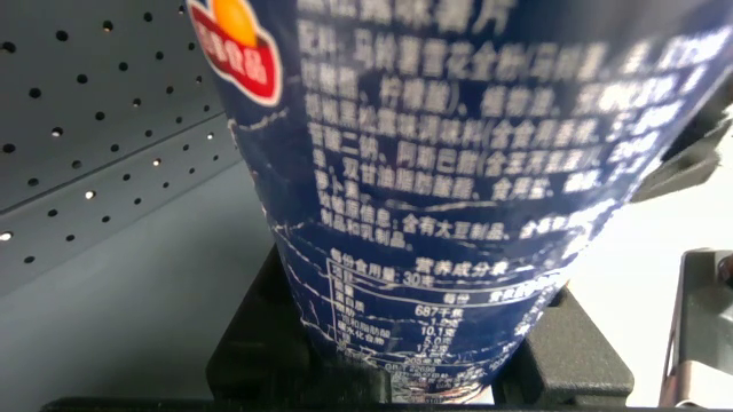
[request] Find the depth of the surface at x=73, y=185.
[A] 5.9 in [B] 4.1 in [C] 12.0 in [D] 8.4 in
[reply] D
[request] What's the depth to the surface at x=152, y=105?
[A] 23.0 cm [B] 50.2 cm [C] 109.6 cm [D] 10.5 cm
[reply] A
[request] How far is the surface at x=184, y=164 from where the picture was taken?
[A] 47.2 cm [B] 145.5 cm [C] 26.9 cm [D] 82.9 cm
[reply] C
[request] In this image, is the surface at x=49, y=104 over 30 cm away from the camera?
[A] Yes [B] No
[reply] B
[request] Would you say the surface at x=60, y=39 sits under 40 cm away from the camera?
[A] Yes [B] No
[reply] A
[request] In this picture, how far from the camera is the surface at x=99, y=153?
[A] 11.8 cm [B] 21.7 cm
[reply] B
